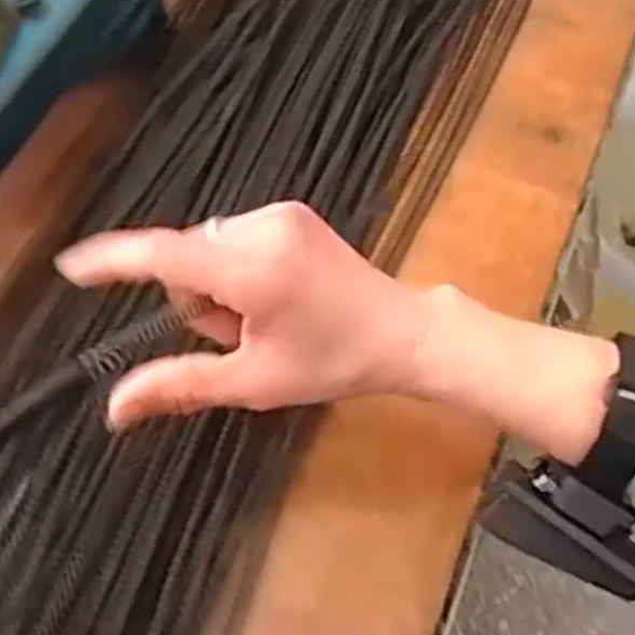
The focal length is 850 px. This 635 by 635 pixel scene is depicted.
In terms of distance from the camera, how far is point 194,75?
524 millimetres

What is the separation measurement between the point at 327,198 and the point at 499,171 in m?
0.112

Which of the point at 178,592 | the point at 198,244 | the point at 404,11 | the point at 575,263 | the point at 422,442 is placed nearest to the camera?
the point at 198,244

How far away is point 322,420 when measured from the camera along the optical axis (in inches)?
16.99

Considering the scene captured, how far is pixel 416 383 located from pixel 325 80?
0.241 m

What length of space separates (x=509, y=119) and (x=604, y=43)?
91mm

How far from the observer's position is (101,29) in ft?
1.534

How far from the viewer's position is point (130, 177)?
1.629 feet

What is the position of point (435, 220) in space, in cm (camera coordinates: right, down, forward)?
(6.8, -5.7, 48.8)

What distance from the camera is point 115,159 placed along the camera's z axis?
0.509m

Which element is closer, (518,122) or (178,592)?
(178,592)

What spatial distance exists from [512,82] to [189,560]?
347 mm

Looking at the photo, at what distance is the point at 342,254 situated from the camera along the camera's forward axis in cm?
35.0

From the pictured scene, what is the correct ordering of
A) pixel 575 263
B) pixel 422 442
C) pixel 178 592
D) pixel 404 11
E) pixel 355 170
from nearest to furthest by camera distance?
1. pixel 178 592
2. pixel 422 442
3. pixel 355 170
4. pixel 404 11
5. pixel 575 263

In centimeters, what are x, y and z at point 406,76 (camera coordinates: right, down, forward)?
(5.6, -15.2, 52.6)

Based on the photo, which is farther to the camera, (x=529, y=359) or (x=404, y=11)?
(x=404, y=11)

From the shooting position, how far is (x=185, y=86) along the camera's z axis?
0.522 metres

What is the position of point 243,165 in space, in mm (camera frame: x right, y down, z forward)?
(-43, -89, 491)

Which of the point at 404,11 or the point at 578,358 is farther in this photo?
the point at 404,11

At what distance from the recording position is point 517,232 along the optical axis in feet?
1.587

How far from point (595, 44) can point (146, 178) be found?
0.994ft

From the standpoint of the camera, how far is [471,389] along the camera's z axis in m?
0.343

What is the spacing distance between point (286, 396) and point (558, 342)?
11.6cm
